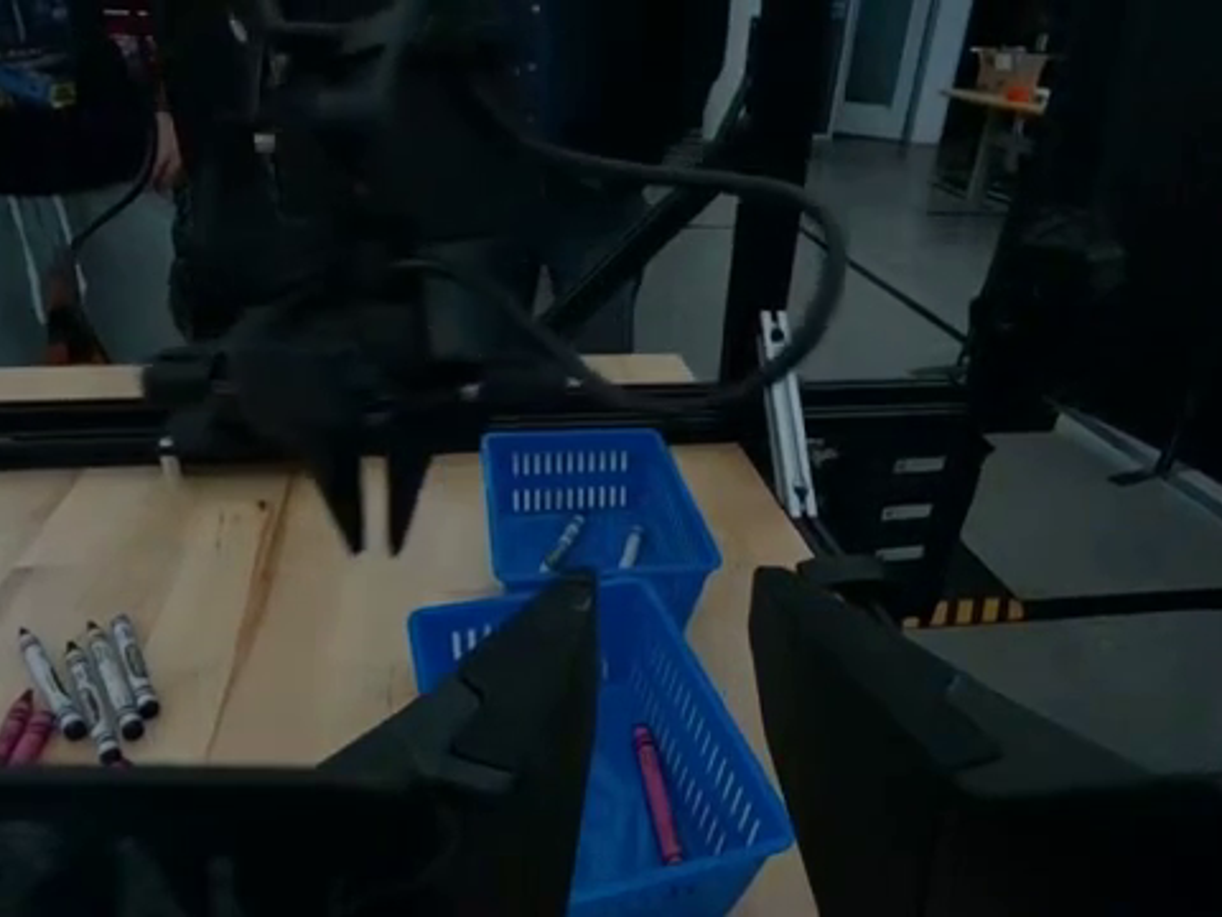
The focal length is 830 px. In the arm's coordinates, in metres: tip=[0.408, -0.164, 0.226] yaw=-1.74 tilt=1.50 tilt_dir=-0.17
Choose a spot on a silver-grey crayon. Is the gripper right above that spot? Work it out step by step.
Silver-grey crayon: at (44, 673)
Where the gripper would land: below the picture
Offset right in the picture ≈ -0.266 m
Offset up in the picture ≈ 0.218 m
Picture right, in the arm's axes = (cos(yaw), sin(yaw)) = (cos(-1.74), sin(-1.74)) = (-0.168, -0.986)
Picture up, in the arm's axes = (-sin(yaw), cos(yaw)) = (0.986, -0.168)
Move = offset right · picture right + offset up · picture up = -0.266 · (-0.168, -0.986) + 0.218 · (0.986, -0.168) = (0.260, 0.226) m
Target = tip + move = (0.408, -0.164) + (0.260, 0.226) = (0.668, 0.062) m
Length of the move = √(0.260² + 0.226²) = 0.344 m
Lined up (within 0.02 m)? 0.344 ≥ 0.02, so no
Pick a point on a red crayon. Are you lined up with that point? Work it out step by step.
Red crayon: at (660, 806)
Where the gripper would land: below the picture
Offset right in the picture ≈ 0.023 m
Offset up in the picture ≈ 0.160 m
Picture right, in the arm's axes = (cos(yaw), sin(yaw)) = (cos(-1.74), sin(-1.74)) = (-0.168, -0.986)
Picture up, in the arm's axes = (-sin(yaw), cos(yaw)) = (0.986, -0.168)
Move = offset right · picture right + offset up · picture up = 0.023 · (-0.168, -0.986) + 0.160 · (0.986, -0.168) = (0.154, -0.050) m
Target = tip + move = (0.408, -0.164) + (0.154, -0.050) = (0.562, -0.214) m
Length of the move = √(0.154² + (-0.050)²) = 0.162 m
Lined up (within 0.02 m)? 0.162 ≥ 0.02, so no
